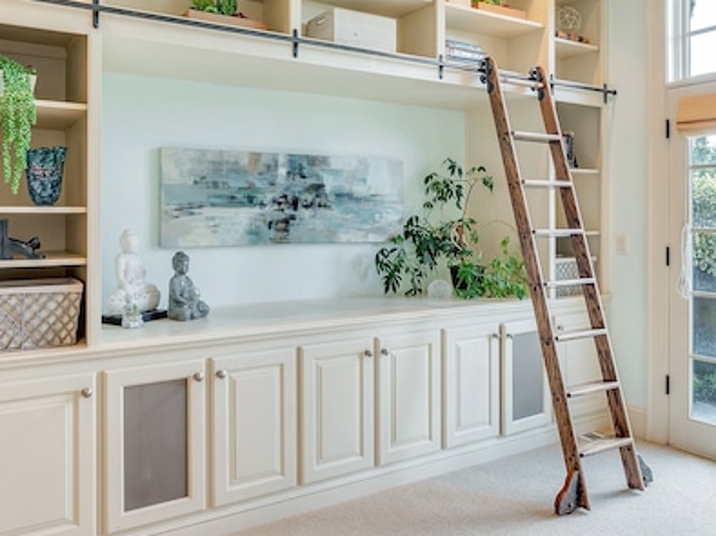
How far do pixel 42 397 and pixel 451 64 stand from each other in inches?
94.8

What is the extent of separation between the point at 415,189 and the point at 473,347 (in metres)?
1.08

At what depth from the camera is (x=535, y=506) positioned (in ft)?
10.0

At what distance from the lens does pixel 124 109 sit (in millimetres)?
3041

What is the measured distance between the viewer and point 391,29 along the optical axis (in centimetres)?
314

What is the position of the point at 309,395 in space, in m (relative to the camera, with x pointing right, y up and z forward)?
(-0.21, -0.56, 2.95)

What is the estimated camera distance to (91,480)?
2.47 m

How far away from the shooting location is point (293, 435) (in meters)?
2.92

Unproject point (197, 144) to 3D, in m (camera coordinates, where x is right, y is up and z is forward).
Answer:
(-0.80, 0.62, 3.23)

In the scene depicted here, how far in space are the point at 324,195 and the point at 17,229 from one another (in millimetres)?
1543

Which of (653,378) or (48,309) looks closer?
(48,309)

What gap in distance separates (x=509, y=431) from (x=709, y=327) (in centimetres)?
124

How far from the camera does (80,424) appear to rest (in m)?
2.44

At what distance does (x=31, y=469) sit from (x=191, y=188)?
1442 mm

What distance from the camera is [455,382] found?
342cm

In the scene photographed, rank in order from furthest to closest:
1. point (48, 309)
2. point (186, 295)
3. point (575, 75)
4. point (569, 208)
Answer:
point (575, 75), point (569, 208), point (186, 295), point (48, 309)

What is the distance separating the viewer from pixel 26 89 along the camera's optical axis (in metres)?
2.31

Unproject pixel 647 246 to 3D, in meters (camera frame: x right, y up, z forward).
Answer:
(1.72, 0.13, 3.89)

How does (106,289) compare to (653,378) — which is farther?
(653,378)

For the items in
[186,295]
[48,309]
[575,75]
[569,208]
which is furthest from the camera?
[575,75]

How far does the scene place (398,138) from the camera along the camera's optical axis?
392cm

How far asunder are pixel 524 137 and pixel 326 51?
1.10 metres

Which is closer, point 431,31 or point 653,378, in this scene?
point 431,31
